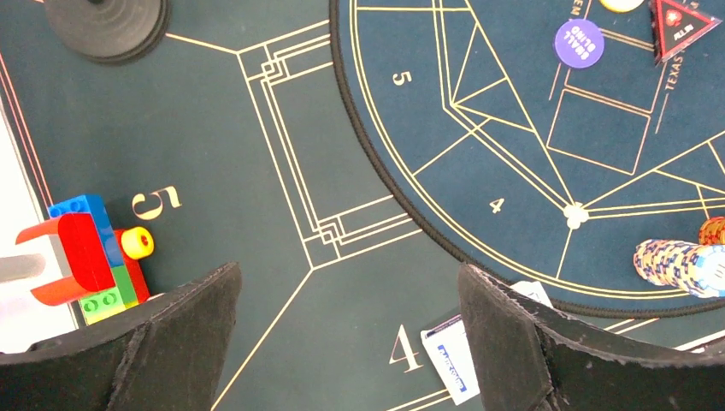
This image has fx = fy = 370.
the token @ (580, 38) L/R of the fingertips: Right.
forward reach from the fingertips to the token @ (580, 38): 272 mm.
